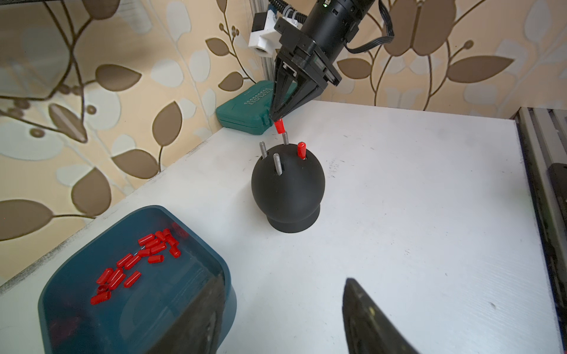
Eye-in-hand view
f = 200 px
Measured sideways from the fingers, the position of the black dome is 0.3 inches to the right.
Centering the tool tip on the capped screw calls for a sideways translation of 1.0 inches to the right.
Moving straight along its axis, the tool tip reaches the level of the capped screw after 7.8 inches.
